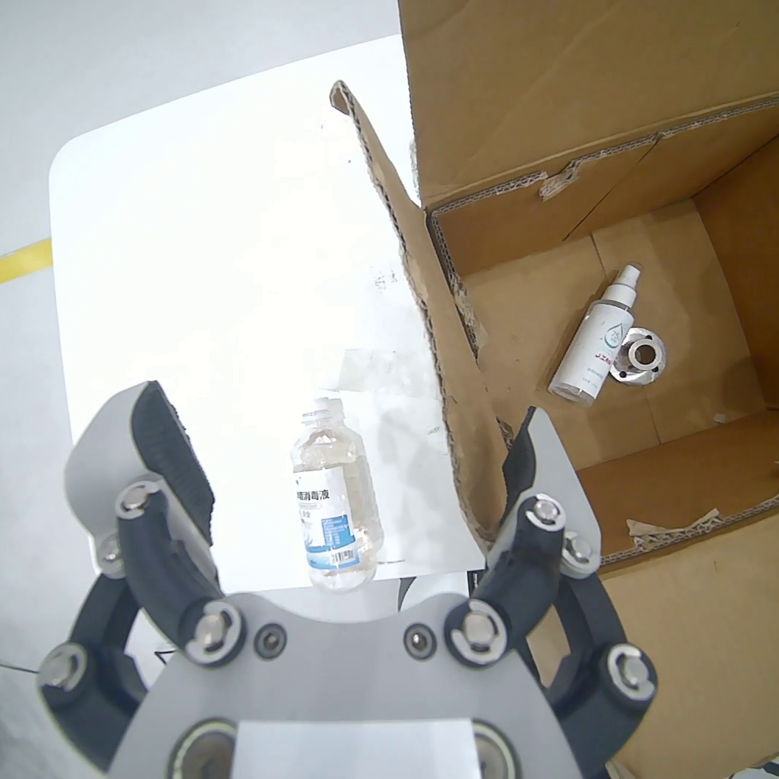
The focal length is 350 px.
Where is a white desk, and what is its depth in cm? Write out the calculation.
Position in the image: (224, 259)
Edges: (213, 89), (291, 586)
Span in the image = sqrt((291 - 213)^2 + (586 - 89)^2) = 503 px
True span ≈ 58.6 cm
Depth = focal length * true span / span in the image = 350 * 58.6 / 503 = 40.8 cm
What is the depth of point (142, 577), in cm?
6.5
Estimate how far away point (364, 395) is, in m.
0.377
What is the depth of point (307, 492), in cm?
31.9
